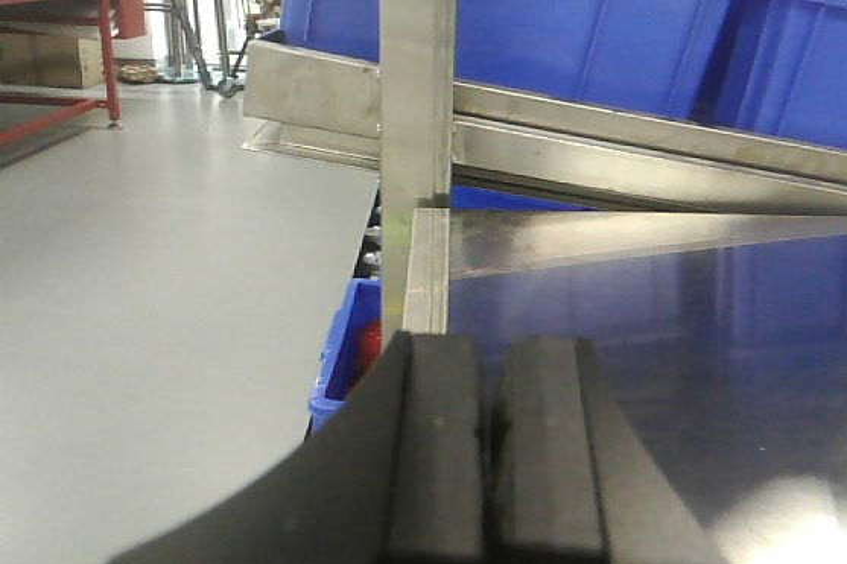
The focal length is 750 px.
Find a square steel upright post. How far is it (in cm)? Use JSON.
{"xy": [418, 43], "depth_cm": 60.7}
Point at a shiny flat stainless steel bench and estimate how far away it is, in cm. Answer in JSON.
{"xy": [685, 348], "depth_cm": 41.2}
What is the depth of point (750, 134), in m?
0.707
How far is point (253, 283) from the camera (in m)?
1.967
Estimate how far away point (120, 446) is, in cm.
132.5
